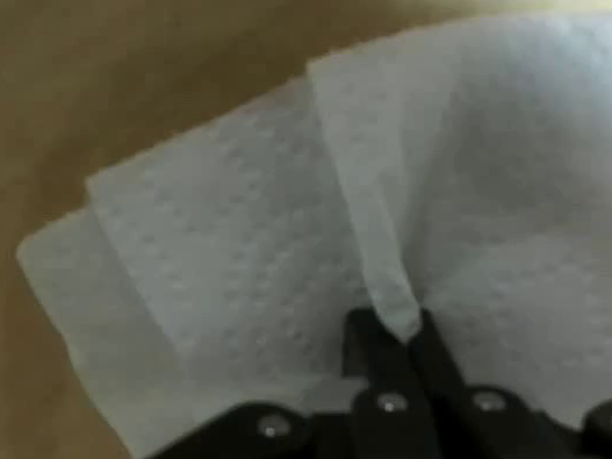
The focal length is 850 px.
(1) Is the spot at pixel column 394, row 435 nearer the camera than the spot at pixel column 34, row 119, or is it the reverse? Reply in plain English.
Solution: Comparing the spot at pixel column 394, row 435 and the spot at pixel column 34, row 119, the smaller distance from the camera belongs to the spot at pixel column 394, row 435.
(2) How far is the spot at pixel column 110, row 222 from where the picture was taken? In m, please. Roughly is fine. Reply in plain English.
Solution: Measured from the camera, the spot at pixel column 110, row 222 is 0.17 metres away.
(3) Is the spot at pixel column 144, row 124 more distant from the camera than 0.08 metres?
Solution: Yes.
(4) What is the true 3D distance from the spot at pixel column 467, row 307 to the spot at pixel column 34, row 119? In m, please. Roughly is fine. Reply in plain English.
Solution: Straight-line distance, the spot at pixel column 467, row 307 to the spot at pixel column 34, row 119: 0.09 metres.
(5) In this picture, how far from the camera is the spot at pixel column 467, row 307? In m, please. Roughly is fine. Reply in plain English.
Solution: Relative to the camera, the spot at pixel column 467, row 307 sits at a depth of 0.17 metres.
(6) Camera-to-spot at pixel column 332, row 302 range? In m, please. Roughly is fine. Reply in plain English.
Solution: From the lens, the spot at pixel column 332, row 302 is about 0.17 metres away.
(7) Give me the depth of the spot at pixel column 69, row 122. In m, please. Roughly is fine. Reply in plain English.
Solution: The photo places the spot at pixel column 69, row 122 at a depth of 0.17 metres.
